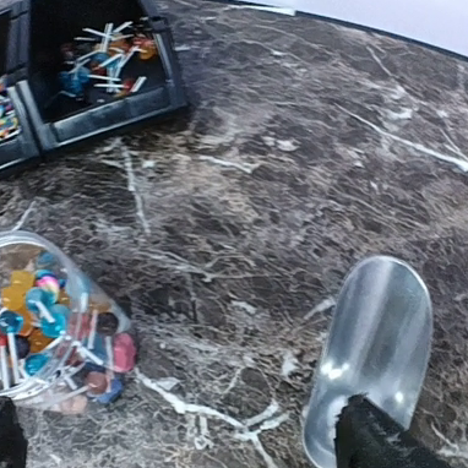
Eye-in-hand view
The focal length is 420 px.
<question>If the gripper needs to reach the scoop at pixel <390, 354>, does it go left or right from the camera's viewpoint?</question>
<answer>right</answer>
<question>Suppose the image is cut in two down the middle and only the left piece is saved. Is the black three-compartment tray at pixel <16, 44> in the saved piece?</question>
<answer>yes</answer>
